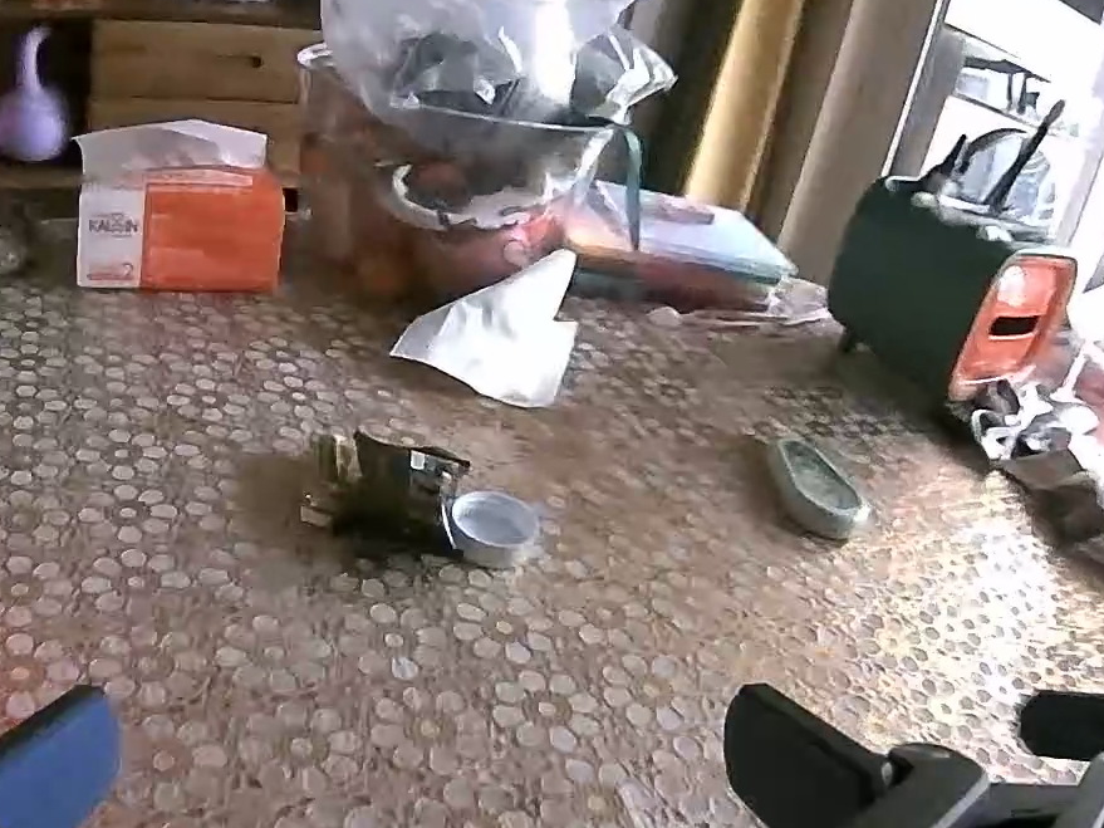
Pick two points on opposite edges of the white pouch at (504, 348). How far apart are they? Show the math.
Real span: about 8.2 cm
Endpoints: (476, 291), (533, 408)
Apparent span = sqrt((533 - 476)^2 + (408 - 291)^2) = 130 px
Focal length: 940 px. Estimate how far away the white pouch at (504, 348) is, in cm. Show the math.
Depth = focal length * real span / apparent span = 940 * 8.2 / 130 = 59.3 cm
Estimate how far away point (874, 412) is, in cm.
64.1
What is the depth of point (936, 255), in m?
0.61
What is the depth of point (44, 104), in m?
1.54
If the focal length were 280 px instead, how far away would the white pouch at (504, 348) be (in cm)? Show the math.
Depth = focal length * real span / apparent span = 280 * 8.2 / 130 = 17.7 cm
